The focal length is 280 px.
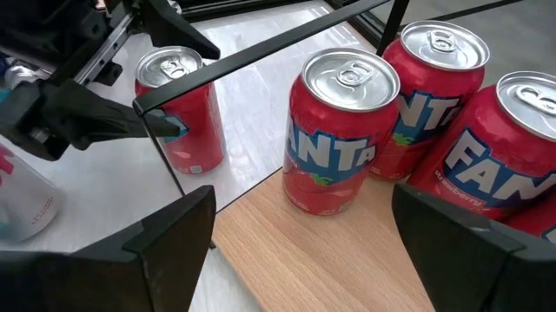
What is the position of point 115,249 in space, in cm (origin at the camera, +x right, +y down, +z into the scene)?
(-3.4, 2.0, 6.0)

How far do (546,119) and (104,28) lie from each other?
0.293 meters

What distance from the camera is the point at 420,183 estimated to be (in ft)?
0.695

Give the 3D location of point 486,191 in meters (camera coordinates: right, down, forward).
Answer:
(0.122, 0.021, 0.163)

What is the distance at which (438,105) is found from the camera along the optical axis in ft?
0.583

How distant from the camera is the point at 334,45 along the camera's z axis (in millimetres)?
468

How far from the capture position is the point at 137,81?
0.220 meters

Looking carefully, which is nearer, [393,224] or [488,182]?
[488,182]

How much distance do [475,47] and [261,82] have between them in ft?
0.906

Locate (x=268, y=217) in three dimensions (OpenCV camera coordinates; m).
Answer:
(-0.006, 0.051, 0.237)

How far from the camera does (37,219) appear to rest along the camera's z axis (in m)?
0.251

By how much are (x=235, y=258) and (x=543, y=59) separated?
2756mm

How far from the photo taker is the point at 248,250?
0.724 feet

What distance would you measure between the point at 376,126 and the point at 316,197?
79 mm

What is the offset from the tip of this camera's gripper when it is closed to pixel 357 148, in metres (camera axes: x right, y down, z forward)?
(0.036, -0.023, 0.053)

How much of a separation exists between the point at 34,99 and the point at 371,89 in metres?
0.204

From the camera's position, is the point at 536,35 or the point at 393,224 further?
the point at 536,35

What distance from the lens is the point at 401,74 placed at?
0.180 meters

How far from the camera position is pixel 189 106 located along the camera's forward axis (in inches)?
8.77

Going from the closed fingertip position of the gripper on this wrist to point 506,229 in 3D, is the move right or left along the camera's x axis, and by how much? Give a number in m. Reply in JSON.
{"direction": "right", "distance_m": 0.051}

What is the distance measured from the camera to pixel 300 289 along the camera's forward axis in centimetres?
20.5

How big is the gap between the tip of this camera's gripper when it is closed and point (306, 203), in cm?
11.8

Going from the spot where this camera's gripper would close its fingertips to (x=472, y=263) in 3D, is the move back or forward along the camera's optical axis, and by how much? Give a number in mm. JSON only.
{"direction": "back", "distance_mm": 38}

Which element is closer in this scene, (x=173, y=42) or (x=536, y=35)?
(x=173, y=42)

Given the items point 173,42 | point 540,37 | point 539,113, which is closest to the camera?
point 539,113

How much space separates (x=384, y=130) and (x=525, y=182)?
77mm

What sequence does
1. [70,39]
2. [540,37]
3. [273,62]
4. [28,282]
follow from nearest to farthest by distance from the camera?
[28,282], [70,39], [273,62], [540,37]
